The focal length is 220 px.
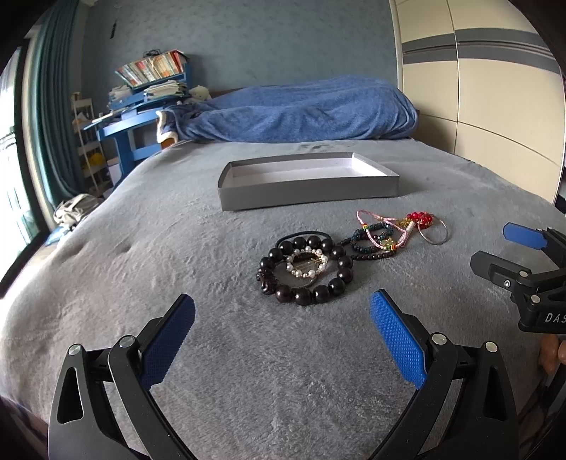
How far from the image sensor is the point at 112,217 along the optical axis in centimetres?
31.6

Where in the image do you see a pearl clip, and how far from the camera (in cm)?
(307,266), 20.4 cm

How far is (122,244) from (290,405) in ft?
0.967

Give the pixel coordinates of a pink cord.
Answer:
(377, 237)

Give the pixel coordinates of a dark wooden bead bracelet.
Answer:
(338, 283)

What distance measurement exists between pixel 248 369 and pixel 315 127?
1050 millimetres

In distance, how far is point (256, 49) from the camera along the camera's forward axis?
1314 mm

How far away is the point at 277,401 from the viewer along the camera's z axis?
0.321 feet

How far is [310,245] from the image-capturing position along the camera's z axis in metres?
0.218

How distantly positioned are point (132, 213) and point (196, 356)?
1.068 feet

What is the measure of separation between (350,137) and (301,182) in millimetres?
827

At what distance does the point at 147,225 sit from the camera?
0.969 ft

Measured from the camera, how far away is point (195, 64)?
130.8 centimetres

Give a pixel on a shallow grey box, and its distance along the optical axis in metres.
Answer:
[308,193], 0.310 metres

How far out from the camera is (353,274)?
0.623 ft

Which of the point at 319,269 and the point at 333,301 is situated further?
the point at 319,269

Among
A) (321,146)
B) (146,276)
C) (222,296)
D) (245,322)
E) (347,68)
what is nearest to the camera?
(245,322)

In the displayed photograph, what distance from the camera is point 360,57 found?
1397 millimetres

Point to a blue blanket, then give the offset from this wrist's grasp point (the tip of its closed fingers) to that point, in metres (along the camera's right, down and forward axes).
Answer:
[301, 110], offset (0.089, -0.653, 0.832)

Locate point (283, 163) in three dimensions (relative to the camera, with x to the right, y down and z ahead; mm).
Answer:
(0, -156, 464)

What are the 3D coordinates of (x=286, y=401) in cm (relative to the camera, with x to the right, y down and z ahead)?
(0.2, 9.5, 9.7)

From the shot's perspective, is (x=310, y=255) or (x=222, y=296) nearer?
(x=222, y=296)
